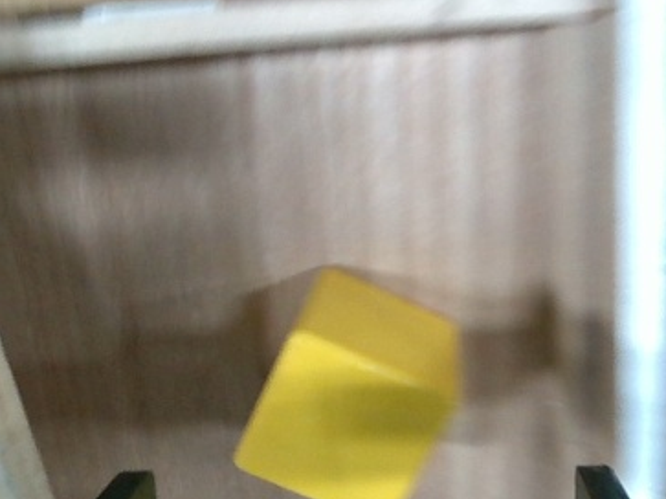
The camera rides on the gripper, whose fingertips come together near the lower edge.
The sideways and vertical offset from the gripper's axis to the yellow block at pixel <351, 397> is 0.5 centimeters left and 1.2 centimeters up.
The yellow block at pixel <351, 397> lies ahead of the gripper tips, along the gripper axis, by 2.2 centimeters.
